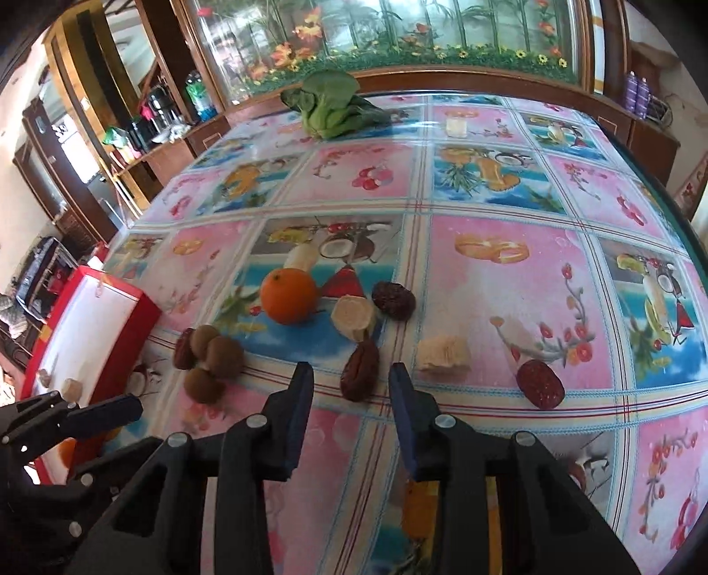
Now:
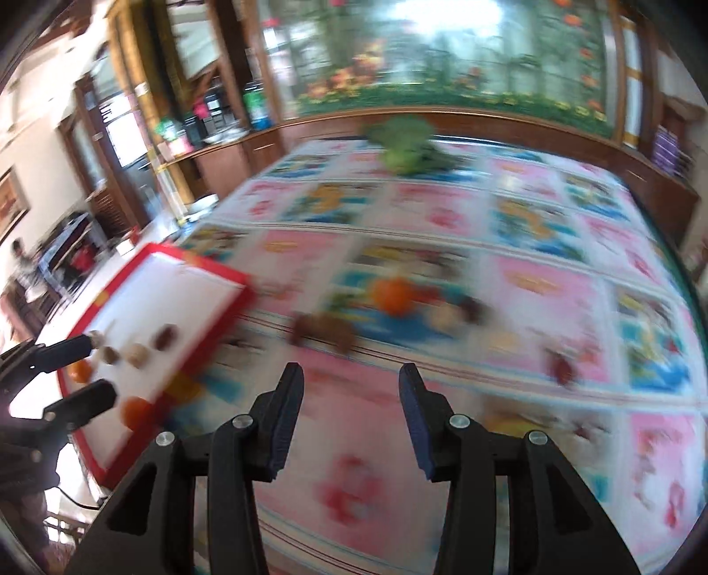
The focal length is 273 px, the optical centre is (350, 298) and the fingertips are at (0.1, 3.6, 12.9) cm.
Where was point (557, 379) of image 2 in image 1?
[529, 394]
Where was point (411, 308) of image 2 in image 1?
[314, 306]
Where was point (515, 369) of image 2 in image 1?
[464, 385]
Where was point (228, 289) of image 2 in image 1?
[129, 307]
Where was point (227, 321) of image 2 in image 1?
[135, 345]
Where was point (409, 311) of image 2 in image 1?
[312, 310]
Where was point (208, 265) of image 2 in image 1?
[116, 283]
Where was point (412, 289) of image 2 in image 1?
[316, 278]
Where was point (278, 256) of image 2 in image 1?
[185, 259]
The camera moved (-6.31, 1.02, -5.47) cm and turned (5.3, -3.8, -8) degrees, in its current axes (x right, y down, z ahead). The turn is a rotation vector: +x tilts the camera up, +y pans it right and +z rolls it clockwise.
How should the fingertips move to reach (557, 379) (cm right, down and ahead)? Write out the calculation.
In image 1: (529, 394)
Lens distortion: large, but it mostly cancels out here
With the camera's turn undone = (529, 394) rotated by (-5.3, 3.8, 8) degrees = (546, 457)
Shift in y = 457 - 379 = 78 px
Pixels from centre = 457 - 298 = 159 px
Depth = (focal length * move down - pixels from centre * move ahead) / shift = (273 * 1.02 - 159 * (-5.47)) / 78 = (278.46 - (-869.73)) / 78 = 1148.19 / 78 = 14.7 cm
Right of the camera ~ 14.7 cm
Down from the camera ~ 5.7 cm
Offset = (right, down, depth) - fingertips = (14.7, 5.7, 14.7) - (0.1, 3.6, 12.9) = (14.6, 2.1, 1.8) cm
Between the fingers? no
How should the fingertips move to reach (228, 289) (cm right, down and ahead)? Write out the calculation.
In image 1: (129, 307)
Lens distortion: too large to triangulate
Depth by eye ~ 27.8 cm
Right of the camera ~ -13.4 cm
Down from the camera ~ -1.1 cm
Offset = (right, down, depth) - fingertips = (-13.4, -1.1, 27.8) - (0.1, 3.6, 12.9) = (-13.5, -4.7, 14.9) cm
Between the fingers? no
